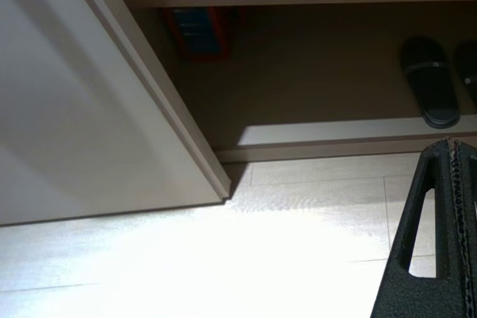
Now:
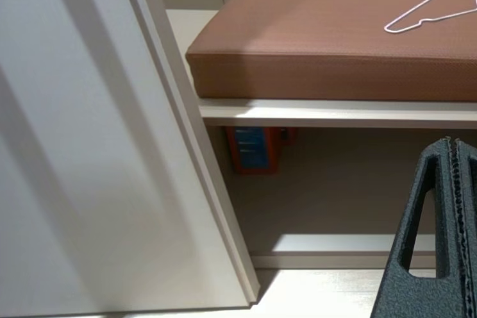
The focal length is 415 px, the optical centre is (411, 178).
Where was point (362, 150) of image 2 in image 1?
[324, 27]
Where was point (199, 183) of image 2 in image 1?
[138, 80]
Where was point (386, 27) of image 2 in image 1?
out of view
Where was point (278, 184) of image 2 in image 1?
[234, 72]
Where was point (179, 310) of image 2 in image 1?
[150, 210]
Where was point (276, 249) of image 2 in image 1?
[241, 142]
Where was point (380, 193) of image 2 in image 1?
[347, 76]
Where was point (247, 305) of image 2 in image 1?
[220, 201]
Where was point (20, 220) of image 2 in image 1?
out of view
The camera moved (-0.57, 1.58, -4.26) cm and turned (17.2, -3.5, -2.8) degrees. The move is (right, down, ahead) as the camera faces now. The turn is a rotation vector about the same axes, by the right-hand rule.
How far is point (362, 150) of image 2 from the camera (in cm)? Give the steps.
Match in image 1: (324, 27)
Lens distortion: small
Corrected for the turn = (324, 27) rotated by (-17.2, 3.5, 2.8) degrees = (359, 155)
Disparity in y = 155 − 150 = 5 px, too small to triangulate
Estimated depth ≈ 119.1 cm
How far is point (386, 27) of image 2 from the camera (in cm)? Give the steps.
Match in image 1: out of view, so can't triangulate
Estimated depth ≈ 75.2 cm
